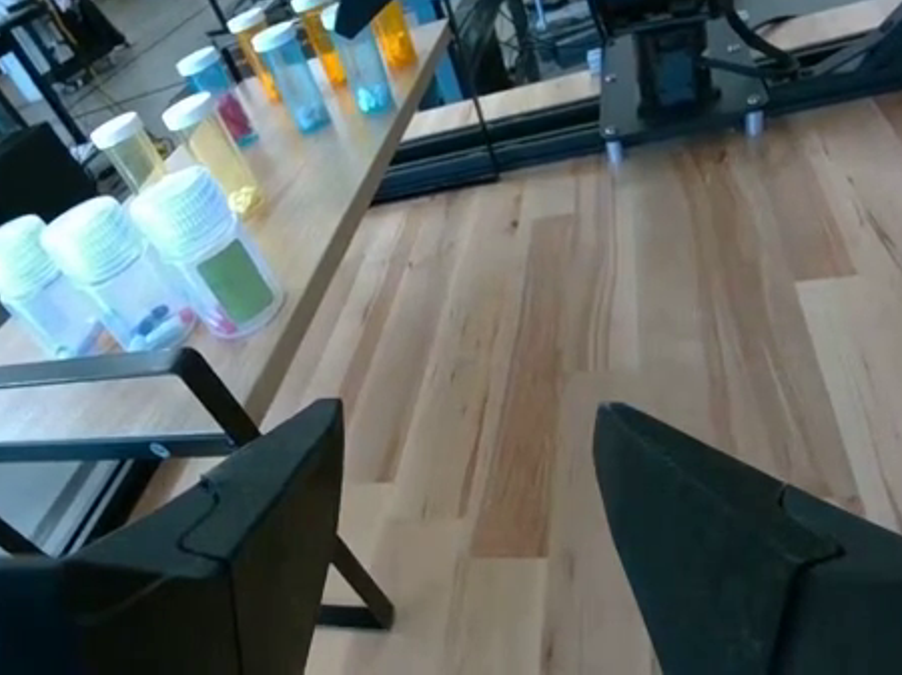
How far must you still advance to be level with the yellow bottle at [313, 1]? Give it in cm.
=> 37 cm
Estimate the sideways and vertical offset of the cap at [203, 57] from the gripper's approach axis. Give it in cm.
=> 15 cm left / 7 cm up
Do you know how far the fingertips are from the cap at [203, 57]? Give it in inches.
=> 15 in
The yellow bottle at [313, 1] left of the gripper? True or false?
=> true
